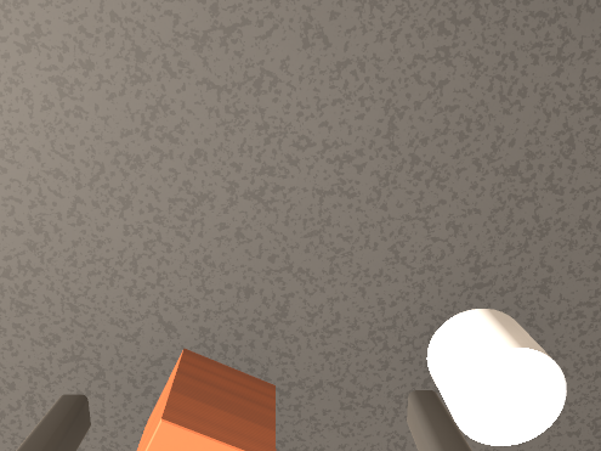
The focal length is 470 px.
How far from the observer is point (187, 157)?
0.451ft

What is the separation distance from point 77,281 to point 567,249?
0.155m

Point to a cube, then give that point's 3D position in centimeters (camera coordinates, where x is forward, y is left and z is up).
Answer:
(207, 433), at (12.9, 2.5, -5.5)

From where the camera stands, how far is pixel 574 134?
14.2cm

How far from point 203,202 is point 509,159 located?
92 mm

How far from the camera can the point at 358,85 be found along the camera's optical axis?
0.134m

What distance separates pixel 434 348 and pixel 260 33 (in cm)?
11.1

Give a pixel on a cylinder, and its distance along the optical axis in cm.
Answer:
[495,377], 13.8 cm

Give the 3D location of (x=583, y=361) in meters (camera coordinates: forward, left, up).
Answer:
(0.167, -0.095, -0.046)

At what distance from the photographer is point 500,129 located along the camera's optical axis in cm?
14.0

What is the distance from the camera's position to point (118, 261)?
0.481 feet

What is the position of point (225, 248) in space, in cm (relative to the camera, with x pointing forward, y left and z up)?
(14.7, 2.3, -0.7)

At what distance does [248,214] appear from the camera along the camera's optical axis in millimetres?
144

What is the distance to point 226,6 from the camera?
12.5 cm

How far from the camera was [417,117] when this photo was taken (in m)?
0.137
